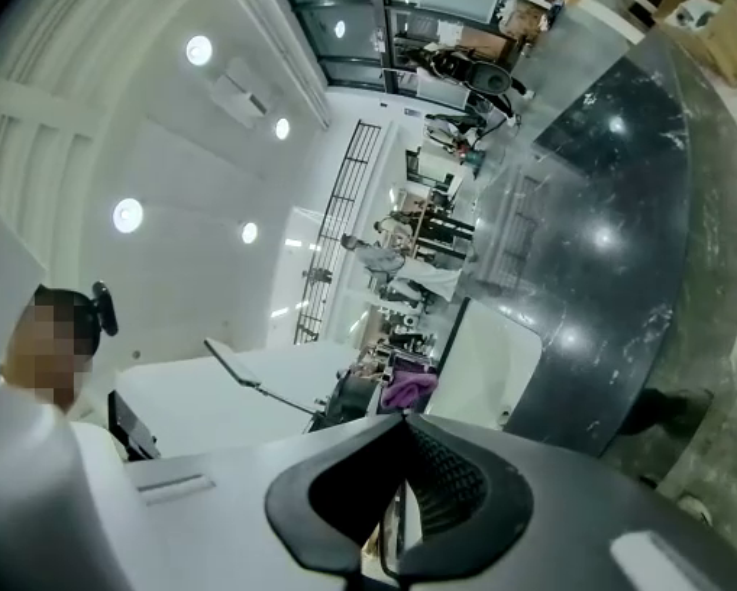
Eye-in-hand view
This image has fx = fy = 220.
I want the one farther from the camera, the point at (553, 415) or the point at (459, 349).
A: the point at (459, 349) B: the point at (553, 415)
A: the point at (459, 349)
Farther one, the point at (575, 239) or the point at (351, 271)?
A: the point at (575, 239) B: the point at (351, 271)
B: the point at (351, 271)
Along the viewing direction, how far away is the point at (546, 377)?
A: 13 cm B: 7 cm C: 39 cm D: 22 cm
A: 13 cm
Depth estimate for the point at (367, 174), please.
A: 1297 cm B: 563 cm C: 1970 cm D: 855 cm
B: 563 cm
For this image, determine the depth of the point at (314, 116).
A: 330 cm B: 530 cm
B: 530 cm
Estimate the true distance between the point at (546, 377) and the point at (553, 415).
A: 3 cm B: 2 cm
A: 3 cm
